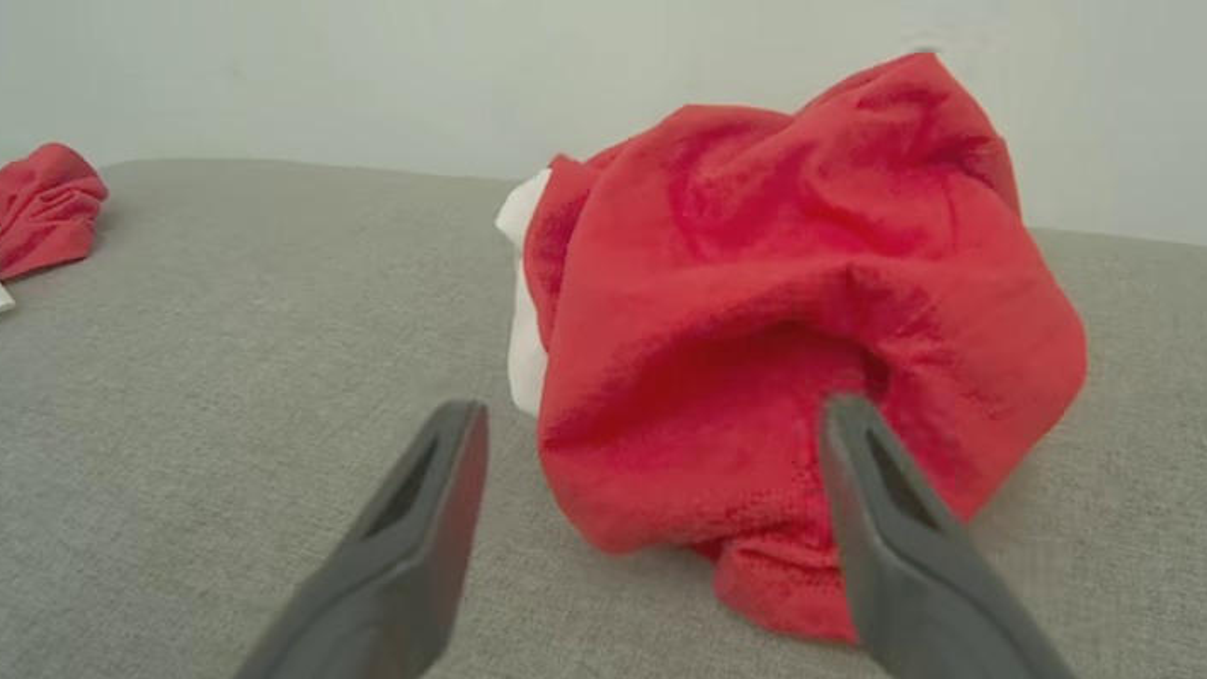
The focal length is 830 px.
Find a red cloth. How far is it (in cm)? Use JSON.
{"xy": [777, 233], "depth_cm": 21.5}
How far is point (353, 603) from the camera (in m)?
0.081
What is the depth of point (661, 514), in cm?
19.5
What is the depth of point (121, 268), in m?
0.400
